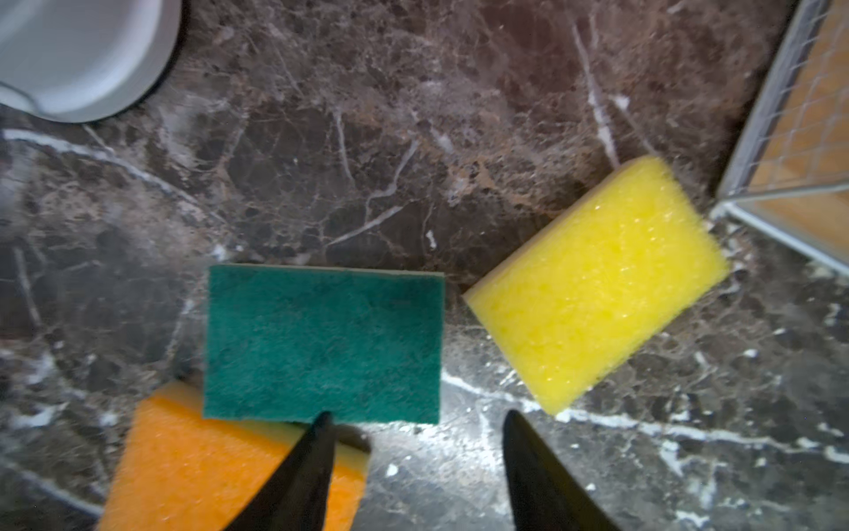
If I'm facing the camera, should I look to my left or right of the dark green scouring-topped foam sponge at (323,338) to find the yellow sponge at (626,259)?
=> left
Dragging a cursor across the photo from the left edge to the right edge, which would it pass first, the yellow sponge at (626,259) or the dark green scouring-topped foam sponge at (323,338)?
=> the dark green scouring-topped foam sponge
